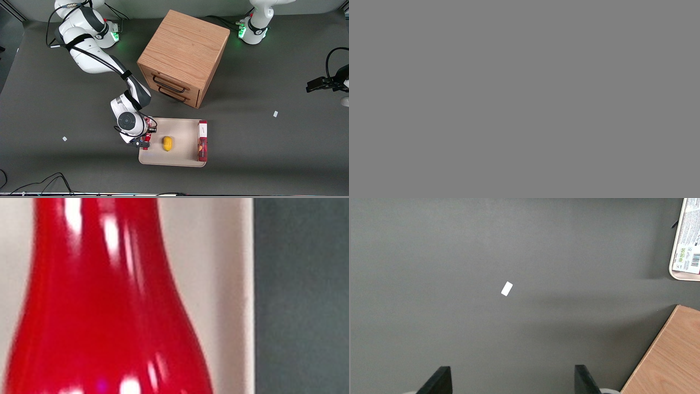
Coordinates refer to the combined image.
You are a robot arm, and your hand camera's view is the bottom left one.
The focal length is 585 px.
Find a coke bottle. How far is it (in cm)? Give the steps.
Location: (105, 382)
Edges: (7, 360), (202, 356)
Size in the image = √((202 − 7)² + (360 − 356)²) = 195 px
Real size ≈ 4.0 cm
Distance from the camera = focal length × real size / size in the image = 585 × 4.0 / 195 = 12.0 cm
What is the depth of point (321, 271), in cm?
17.8
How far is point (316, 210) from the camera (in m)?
0.175
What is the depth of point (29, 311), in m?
0.118
